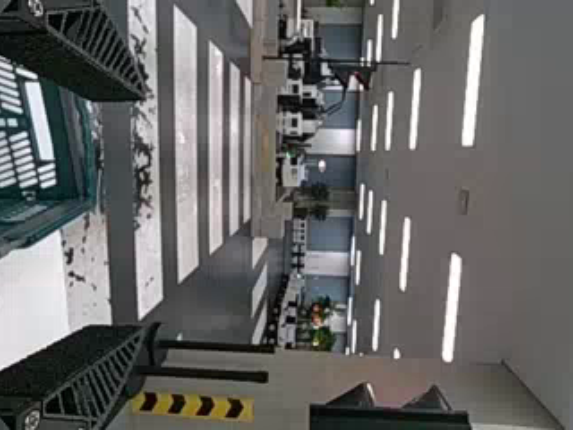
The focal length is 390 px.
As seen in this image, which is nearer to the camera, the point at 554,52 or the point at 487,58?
the point at 554,52

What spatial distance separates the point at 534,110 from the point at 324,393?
2.503 m

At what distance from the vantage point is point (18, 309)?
565mm

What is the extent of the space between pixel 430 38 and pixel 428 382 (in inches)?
186.35

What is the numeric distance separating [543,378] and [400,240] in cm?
450.4

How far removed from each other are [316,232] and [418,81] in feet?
29.234

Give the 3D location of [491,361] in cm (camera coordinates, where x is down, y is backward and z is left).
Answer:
(124.4, -326.8, -174.4)

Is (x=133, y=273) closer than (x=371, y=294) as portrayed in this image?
Yes

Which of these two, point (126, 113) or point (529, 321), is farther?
point (529, 321)

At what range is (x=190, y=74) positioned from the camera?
3386mm

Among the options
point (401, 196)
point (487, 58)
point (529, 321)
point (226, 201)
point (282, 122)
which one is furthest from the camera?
point (282, 122)

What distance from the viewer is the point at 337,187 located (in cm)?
1411.8

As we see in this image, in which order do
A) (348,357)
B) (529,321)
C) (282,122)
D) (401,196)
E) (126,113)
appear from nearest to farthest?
(126,113), (529,321), (348,357), (401,196), (282,122)

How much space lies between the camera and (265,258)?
863.4cm

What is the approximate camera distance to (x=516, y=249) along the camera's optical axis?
2929 mm

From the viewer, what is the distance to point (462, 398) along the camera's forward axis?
2576 mm

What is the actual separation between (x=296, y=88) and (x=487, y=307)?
6.785m

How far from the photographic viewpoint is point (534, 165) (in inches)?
107.65

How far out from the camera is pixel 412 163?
632.6 centimetres

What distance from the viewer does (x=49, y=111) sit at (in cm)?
43.0

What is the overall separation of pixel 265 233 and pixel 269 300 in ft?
9.995

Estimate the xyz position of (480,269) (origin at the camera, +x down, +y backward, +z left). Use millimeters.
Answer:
(505, -3553, -1793)

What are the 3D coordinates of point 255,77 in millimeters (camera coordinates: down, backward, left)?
(-2193, -6194, 500)
